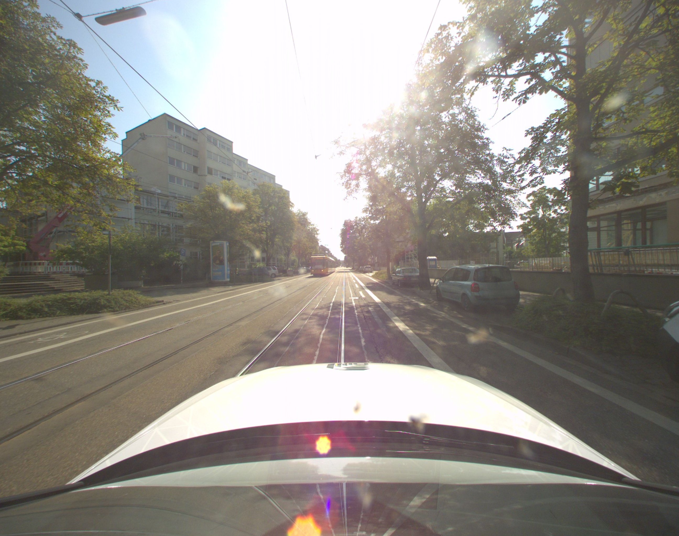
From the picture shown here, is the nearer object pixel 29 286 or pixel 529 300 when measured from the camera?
pixel 529 300

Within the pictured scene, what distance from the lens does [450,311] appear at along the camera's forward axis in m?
8.66

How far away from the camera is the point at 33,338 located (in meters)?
5.92

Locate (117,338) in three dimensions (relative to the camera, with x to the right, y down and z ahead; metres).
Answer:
(-5.03, 1.57, 5.63)

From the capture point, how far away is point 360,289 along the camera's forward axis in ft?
51.9

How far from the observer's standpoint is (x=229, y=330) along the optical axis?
6069 mm

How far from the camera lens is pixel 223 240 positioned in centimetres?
2272

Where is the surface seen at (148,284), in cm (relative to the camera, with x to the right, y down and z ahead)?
(-1763, 158, 2292)

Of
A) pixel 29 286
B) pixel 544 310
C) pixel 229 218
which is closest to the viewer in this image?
pixel 544 310

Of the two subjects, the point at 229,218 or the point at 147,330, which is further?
the point at 229,218

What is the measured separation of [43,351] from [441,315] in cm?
927

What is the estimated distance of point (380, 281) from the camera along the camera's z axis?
77.5 feet

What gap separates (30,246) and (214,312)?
24587mm

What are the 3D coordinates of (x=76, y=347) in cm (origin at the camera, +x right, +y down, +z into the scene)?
(-532, 158, 504)

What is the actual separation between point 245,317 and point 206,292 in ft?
34.0

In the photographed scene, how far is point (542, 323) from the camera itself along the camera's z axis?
5.42m

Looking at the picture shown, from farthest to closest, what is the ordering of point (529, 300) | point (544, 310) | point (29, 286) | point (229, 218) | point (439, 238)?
1. point (439, 238)
2. point (229, 218)
3. point (29, 286)
4. point (529, 300)
5. point (544, 310)

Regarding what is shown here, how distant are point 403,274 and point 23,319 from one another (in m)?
17.1

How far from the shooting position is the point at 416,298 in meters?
12.0

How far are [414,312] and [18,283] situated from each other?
79.0 feet

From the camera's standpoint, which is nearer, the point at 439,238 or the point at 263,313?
the point at 263,313

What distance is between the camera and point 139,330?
6210 mm

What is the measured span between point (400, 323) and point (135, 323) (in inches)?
288
